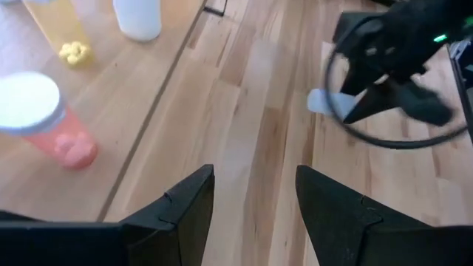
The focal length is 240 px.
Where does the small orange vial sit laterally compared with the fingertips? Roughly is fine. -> 91 millimetres to the left
